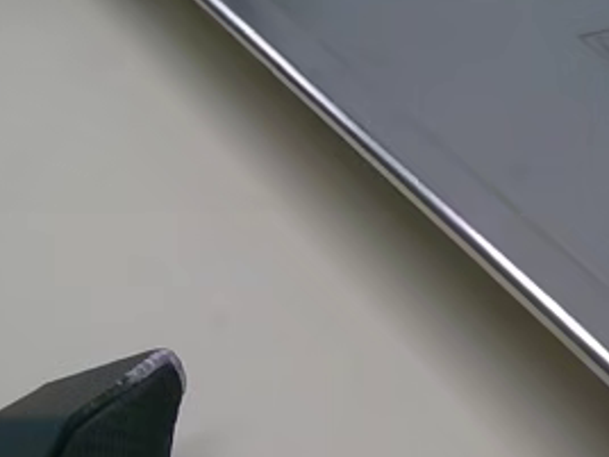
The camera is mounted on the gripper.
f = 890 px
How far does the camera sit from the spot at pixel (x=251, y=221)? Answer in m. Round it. 0.17 m from the camera.
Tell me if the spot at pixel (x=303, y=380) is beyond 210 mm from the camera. no
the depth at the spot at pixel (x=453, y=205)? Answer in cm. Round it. Somewhere near 13 cm.
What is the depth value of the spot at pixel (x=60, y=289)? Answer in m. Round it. Looks like 0.15 m.
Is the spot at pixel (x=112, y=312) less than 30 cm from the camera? yes
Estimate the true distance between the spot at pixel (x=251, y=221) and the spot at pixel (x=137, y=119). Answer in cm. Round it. Best guess: 4 cm.
